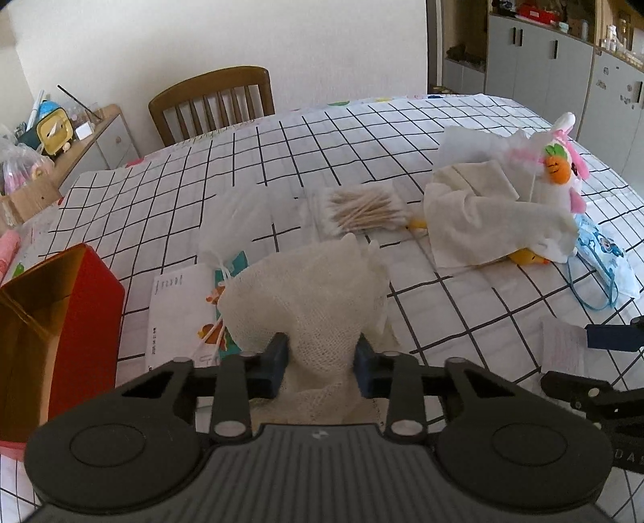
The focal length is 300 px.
what depth is pixel column 386, row 177 at
[metres]
=> About 0.31 m.
How far away from the viewer does pixel column 451, row 469 sit (metres)?
=> About 0.04 m.
Depth to pixel column 367, row 186, please. [metres]
=> About 0.27 m.
How far back from the lens is pixel column 121, row 237 (metres)?
=> About 0.31 m.
How far off is pixel column 503, row 264 from whoever took this picture (metres)?
=> About 0.22 m.
Could you estimate how far pixel column 525, row 185 is from the camera (metres)?
=> About 0.19 m.
Give me the range from the camera to pixel column 478, row 140. [metres]
=> About 0.22 m.
